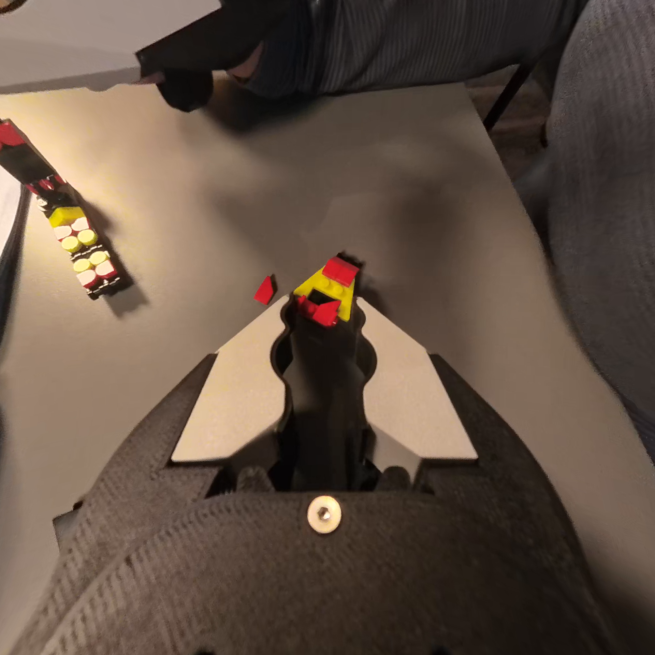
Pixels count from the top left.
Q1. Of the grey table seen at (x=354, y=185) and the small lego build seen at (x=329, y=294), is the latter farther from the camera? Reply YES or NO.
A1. NO

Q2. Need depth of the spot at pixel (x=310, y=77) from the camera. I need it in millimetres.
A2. Roughly 181 millimetres.

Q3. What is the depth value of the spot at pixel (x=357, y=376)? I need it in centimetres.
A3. It's about 14.7 centimetres away.

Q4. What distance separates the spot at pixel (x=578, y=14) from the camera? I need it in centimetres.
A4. Estimated at 19.1 centimetres.

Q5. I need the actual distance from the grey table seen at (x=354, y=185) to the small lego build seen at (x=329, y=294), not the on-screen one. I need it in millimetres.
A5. roughly 91 millimetres

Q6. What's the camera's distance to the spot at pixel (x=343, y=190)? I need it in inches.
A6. About 7.1 inches from the camera.

